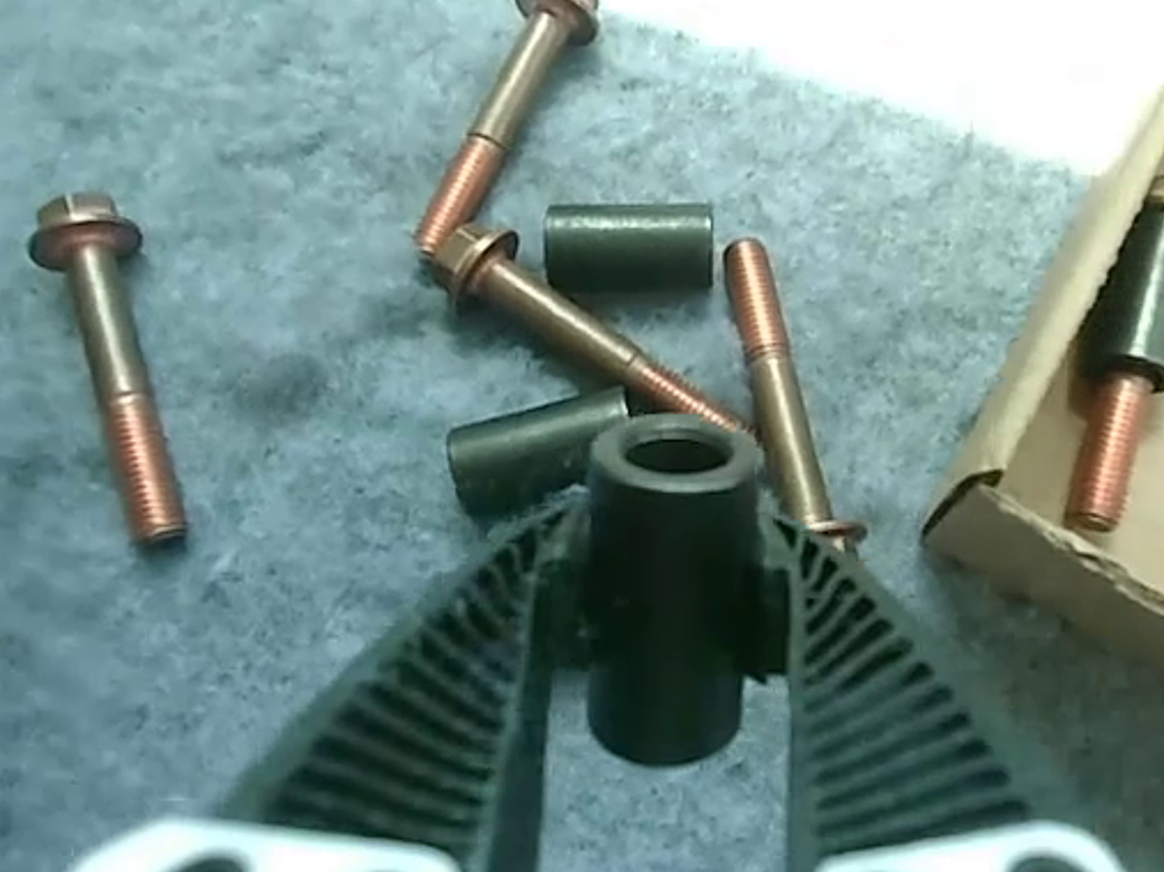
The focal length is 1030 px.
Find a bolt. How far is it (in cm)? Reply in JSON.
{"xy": [83, 235], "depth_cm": 21.2}
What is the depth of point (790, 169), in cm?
23.5
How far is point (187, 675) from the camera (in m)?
0.191
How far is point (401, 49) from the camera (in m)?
0.247
